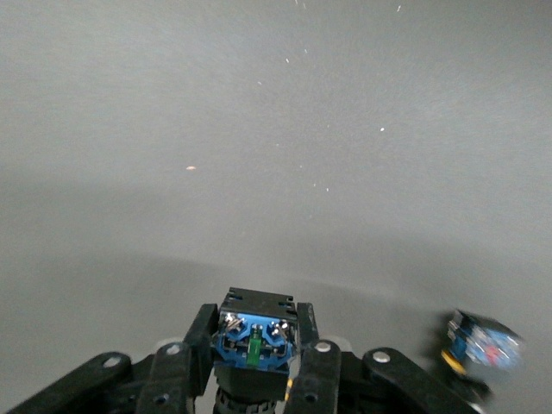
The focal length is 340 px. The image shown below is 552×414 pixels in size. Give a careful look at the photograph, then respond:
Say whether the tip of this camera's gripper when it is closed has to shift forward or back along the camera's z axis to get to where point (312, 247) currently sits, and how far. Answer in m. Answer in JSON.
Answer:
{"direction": "forward", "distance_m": 0.095}

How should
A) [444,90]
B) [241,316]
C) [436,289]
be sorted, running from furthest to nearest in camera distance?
[436,289]
[444,90]
[241,316]

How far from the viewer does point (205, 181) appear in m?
0.254

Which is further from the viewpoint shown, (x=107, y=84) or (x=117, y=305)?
(x=117, y=305)

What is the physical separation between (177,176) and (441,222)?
0.668 ft

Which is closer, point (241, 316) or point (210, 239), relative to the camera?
point (241, 316)

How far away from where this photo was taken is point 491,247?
25.5cm

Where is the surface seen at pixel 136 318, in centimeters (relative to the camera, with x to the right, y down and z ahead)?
(-11.6, 8.9, 27.2)

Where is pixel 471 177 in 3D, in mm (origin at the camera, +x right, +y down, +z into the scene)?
(144, -25, 248)

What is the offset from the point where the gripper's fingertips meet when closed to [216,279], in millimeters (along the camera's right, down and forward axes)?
(-39, -8, 101)

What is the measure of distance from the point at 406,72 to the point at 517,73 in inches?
3.09

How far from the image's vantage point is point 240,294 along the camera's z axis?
0.162m

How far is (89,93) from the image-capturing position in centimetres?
24.6

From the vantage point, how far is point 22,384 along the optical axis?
0.932 feet

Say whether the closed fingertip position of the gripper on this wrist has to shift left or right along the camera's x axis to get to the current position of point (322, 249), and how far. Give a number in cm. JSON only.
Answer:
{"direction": "right", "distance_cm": 4.4}

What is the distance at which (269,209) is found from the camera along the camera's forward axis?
0.256 metres

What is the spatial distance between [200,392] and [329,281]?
153mm

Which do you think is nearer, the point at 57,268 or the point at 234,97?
the point at 234,97

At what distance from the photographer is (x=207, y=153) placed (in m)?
0.250

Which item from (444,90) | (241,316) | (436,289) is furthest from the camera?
(436,289)

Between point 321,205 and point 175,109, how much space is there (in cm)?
13.0

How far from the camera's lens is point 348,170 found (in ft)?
0.818

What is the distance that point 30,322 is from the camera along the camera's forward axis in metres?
0.275

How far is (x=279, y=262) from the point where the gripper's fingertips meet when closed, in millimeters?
101

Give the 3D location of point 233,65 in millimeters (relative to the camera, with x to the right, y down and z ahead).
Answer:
(-33, -104, 240)

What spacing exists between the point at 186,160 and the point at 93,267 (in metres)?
0.116

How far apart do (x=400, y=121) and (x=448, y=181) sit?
2.29 inches
